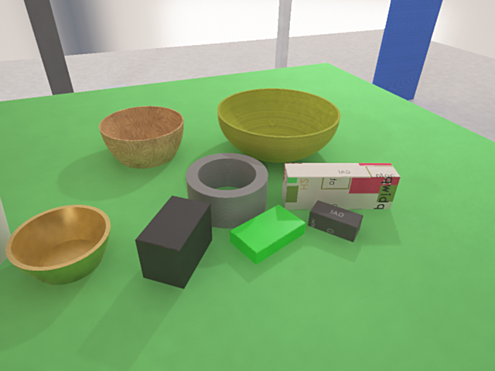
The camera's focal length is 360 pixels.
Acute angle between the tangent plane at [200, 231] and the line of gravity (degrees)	0
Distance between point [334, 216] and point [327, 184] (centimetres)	4.7
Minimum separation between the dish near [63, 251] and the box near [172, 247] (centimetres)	4.0
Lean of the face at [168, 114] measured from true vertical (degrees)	6
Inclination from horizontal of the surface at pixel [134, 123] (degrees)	75
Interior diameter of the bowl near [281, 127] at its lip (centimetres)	18.8
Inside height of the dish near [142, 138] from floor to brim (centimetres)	5.6
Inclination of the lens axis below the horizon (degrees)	35
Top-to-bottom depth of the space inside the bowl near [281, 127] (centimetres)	7.3
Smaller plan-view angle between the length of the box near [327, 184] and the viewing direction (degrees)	87
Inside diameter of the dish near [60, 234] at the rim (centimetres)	9.1
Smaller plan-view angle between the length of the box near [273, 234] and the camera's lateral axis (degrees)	40
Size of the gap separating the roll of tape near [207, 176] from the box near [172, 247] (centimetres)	2.3
